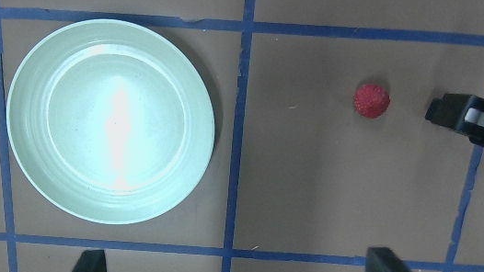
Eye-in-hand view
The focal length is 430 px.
The lateral correction needed for the plate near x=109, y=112 is to the left.
The plate lies ahead of the gripper tips, along the gripper axis, by 26.5 centimetres.
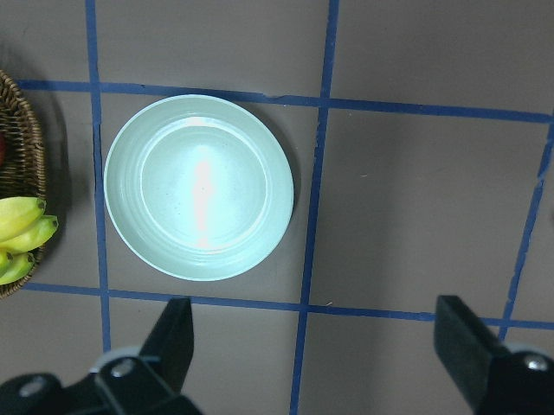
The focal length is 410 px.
The lateral correction needed for the plate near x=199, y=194 is to the left.
The plate lies ahead of the gripper tips, along the gripper axis, by 27.7 centimetres.
